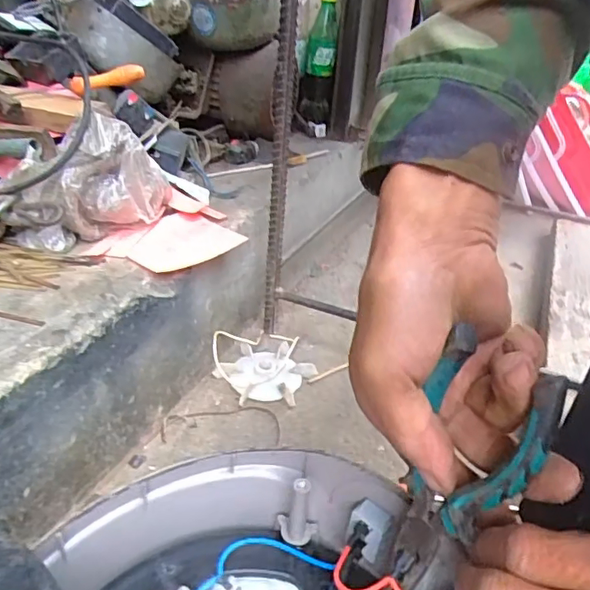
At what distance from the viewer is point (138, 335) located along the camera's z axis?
56.6cm

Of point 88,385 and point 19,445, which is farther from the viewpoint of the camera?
point 88,385

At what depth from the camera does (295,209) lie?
90.7 centimetres

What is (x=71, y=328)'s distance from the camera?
0.49 meters

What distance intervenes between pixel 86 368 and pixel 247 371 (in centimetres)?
25.5

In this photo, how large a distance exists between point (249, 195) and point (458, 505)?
0.61 meters

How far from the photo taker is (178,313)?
2.084 ft

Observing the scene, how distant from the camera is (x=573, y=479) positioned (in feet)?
0.77

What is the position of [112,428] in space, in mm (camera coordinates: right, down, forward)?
(-185, 135, 560)

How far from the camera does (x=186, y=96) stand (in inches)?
37.57

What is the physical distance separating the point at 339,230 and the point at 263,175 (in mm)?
273

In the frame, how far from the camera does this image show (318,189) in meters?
0.95

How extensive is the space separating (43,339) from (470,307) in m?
0.37

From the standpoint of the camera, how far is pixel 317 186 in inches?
37.27

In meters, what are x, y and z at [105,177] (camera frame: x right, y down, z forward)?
(-0.211, -0.132, 0.601)

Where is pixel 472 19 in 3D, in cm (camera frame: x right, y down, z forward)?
(8.9, -13.8, 26.7)

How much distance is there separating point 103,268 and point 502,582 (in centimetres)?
48.7

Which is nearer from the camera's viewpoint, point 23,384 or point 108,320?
point 23,384

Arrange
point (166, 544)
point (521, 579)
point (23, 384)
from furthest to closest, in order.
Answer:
point (23, 384), point (166, 544), point (521, 579)

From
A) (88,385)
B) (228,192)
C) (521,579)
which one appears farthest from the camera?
(228,192)

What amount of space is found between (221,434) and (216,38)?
0.65 m

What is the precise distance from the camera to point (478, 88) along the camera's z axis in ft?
0.88
